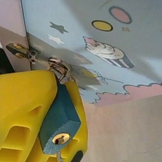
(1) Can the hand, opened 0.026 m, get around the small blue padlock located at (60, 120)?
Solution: yes
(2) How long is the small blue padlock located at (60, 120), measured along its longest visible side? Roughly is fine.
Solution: around 0.03 m
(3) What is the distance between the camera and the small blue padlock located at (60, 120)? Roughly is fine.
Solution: around 0.11 m
